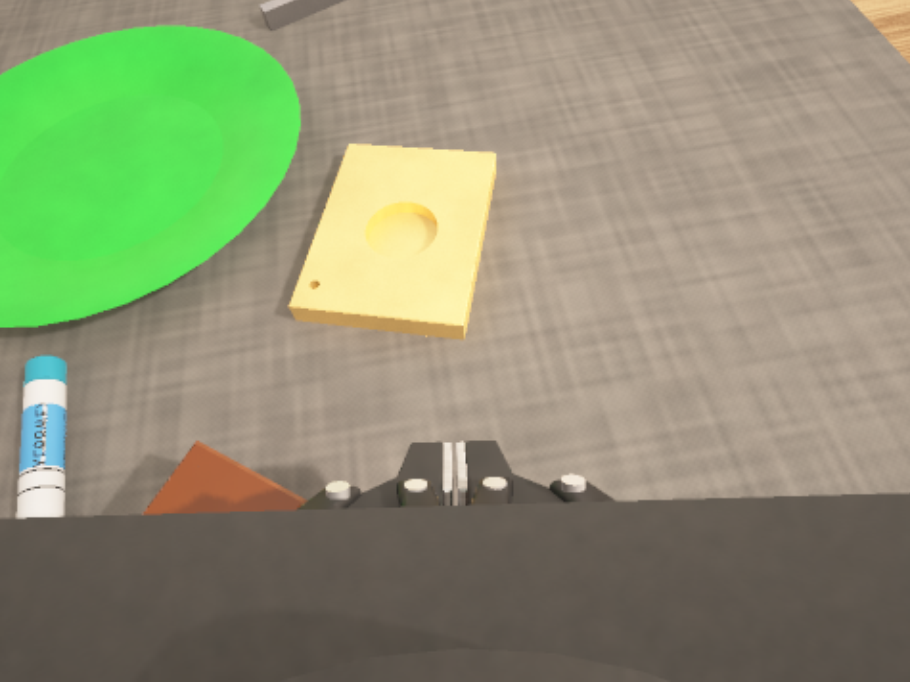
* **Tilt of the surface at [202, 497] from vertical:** 90°
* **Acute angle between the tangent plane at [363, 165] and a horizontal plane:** 0°
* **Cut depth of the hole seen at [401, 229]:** 0.3 inches
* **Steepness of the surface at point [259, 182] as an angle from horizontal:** 15°
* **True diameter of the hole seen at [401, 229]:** 1.3 inches
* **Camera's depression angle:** 60°
